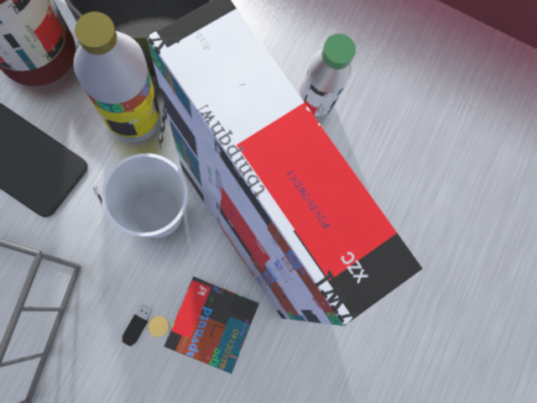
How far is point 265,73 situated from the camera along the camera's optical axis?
310 mm

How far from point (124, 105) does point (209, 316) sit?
21.0 centimetres

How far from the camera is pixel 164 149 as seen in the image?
60.2cm

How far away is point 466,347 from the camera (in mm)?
588

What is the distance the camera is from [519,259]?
61.3cm

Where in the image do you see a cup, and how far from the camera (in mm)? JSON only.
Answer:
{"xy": [145, 196], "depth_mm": 585}

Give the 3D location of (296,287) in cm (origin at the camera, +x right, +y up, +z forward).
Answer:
(1.9, -5.7, 35.5)

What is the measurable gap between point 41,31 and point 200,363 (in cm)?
36.7

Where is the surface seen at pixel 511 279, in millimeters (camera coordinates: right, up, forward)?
(274, -88, 607)

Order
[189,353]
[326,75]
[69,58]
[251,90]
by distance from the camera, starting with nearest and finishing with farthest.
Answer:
[251,90] < [189,353] < [326,75] < [69,58]

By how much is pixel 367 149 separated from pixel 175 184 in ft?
0.747

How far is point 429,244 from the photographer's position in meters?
0.607

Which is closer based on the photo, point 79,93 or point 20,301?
point 20,301

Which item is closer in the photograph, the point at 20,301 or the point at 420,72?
the point at 20,301

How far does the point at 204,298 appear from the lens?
1.633 feet

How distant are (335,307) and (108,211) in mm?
272

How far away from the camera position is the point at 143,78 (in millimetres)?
484

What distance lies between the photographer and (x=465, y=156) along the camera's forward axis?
2.073 feet
